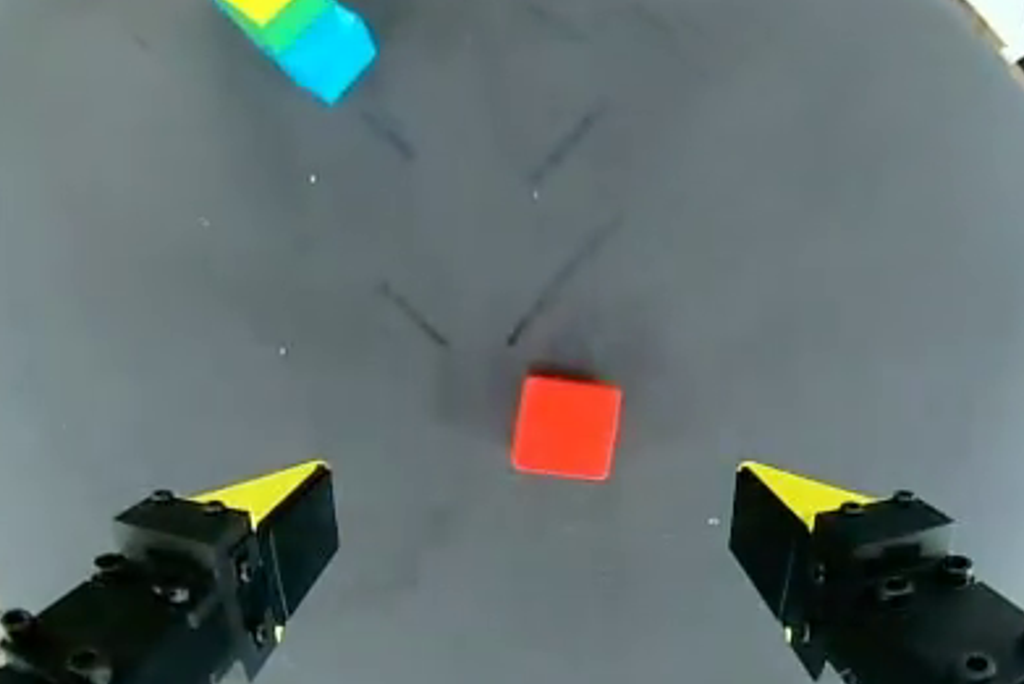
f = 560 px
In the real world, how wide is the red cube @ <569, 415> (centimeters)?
Probably around 3.1 cm.
